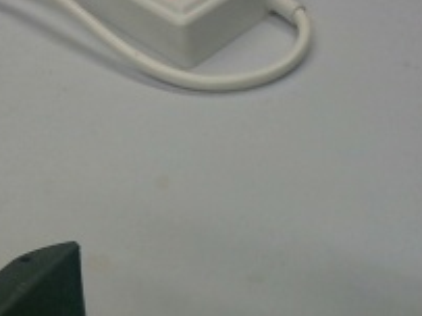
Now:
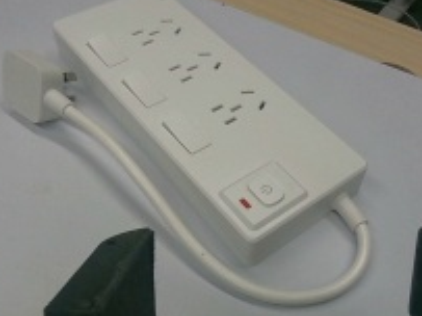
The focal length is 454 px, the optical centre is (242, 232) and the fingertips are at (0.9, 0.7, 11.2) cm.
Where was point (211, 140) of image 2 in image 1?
out of view
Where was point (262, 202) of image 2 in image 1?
out of view
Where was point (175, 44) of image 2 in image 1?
out of view
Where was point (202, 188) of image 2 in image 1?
out of view
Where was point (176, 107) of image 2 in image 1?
out of view
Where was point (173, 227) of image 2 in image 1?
[103, 39]
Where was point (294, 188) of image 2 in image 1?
out of view
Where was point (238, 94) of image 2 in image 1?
out of view
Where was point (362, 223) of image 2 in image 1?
[298, 9]
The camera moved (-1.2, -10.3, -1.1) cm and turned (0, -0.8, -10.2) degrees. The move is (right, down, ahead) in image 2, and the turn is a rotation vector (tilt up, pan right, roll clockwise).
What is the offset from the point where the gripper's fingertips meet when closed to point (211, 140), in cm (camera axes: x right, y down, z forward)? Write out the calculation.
Same point in image 1: out of view, so can't triangulate
Depth ≈ 24.9 cm
Right of the camera = (x − centre x) × depth ÷ focal length = (211 − 242) × 24.9 ÷ 454 = -1.7 cm
Down from the camera = (y − centre y) × depth ÷ focal length = (140 − 232) × 24.9 ÷ 454 = -5.0 cm
Offset = (right, down, depth) − fingertips = (-1.7, -5.0, 24.9) − (0.9, 0.7, 11.2) = (-2.6, -5.7, 13.7) cm
If I closed now, would that point be between the fingertips? no
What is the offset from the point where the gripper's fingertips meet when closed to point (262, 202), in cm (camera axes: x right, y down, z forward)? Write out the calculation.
Same point in image 1: out of view, so can't triangulate
Depth ≈ 22.6 cm
Right of the camera = (x − centre x) × depth ÷ focal length = (262 − 242) × 22.6 ÷ 454 = 1.0 cm
Down from the camera = (y − centre y) × depth ÷ focal length = (202 − 232) × 22.6 ÷ 454 = -1.5 cm
Offset = (right, down, depth) − fingertips = (1.0, -1.5, 22.6) − (0.9, 0.7, 11.2) = (0.1, -2.2, 11.4) cm
If I closed now, would that point be between the fingertips? no
